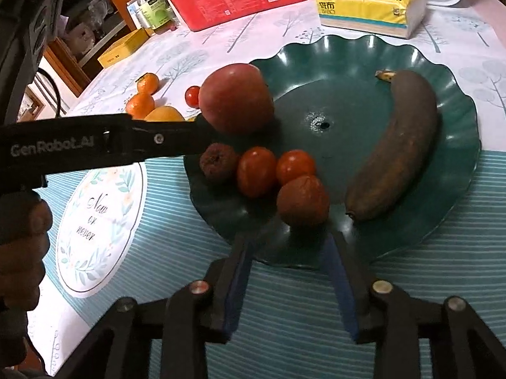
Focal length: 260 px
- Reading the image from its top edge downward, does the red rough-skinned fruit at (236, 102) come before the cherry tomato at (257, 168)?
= yes
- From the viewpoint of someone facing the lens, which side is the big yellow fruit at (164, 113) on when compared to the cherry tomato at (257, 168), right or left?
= right
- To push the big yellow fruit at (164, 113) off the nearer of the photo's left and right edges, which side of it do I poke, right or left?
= right
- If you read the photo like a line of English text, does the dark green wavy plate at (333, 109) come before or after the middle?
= after
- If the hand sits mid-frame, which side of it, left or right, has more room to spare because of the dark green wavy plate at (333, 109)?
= left
